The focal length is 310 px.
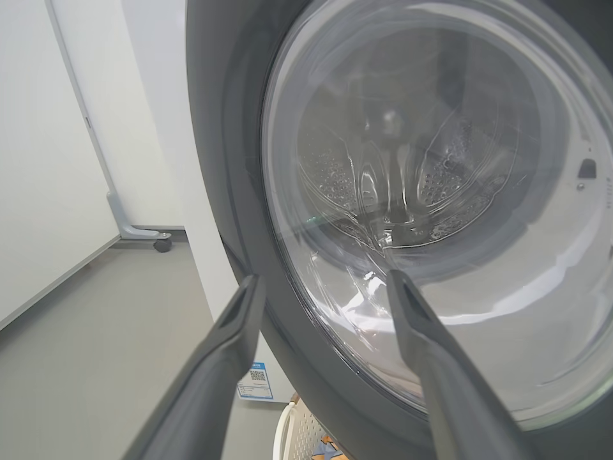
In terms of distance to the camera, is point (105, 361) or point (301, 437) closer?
point (301, 437)

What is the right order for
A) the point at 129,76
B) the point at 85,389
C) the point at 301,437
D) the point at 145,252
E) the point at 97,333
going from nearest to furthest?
the point at 301,437 < the point at 85,389 < the point at 97,333 < the point at 129,76 < the point at 145,252

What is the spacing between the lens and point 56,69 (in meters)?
0.911

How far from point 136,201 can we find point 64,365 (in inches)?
24.12

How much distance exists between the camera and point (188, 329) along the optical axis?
786mm

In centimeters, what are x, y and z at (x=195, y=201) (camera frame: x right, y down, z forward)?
(-13.8, -3.5, 39.5)

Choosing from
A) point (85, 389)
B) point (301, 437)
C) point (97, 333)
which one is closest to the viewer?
point (301, 437)

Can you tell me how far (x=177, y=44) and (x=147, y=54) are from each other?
36 mm

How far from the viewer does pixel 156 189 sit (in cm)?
110.9

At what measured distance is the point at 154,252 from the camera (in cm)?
116.5

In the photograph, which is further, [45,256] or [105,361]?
[45,256]

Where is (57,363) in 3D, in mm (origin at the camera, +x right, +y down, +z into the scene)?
(-569, 305, 699)

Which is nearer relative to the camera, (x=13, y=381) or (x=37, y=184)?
(x=13, y=381)

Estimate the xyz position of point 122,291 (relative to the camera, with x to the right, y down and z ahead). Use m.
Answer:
(-0.554, 0.187, 0.947)

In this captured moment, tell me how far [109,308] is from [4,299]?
0.781ft

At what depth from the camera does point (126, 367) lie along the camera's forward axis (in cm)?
68.3

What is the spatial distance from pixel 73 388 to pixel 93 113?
32.17 inches

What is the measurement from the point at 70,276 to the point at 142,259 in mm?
219

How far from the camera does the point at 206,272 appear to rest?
44.7cm

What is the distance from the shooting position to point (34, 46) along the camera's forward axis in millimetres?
843

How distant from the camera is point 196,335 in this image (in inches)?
29.96

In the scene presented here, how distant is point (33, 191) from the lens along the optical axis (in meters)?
0.856

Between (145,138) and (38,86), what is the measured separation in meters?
0.289
